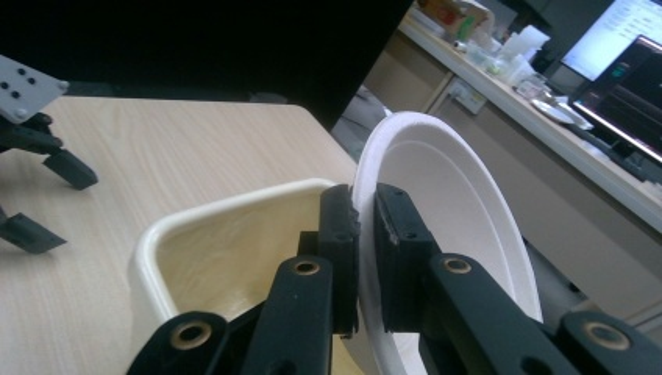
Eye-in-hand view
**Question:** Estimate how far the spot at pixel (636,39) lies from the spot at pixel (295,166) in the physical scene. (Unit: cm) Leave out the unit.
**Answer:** 158.1

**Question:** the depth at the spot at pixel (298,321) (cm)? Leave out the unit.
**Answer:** 5.5

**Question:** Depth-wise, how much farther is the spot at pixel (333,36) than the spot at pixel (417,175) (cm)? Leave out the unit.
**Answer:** 94.1

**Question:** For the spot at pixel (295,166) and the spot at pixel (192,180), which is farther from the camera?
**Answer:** spot at pixel (295,166)

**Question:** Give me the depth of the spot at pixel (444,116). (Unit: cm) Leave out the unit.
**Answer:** 151.2

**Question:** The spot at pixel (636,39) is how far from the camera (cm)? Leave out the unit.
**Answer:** 132.1

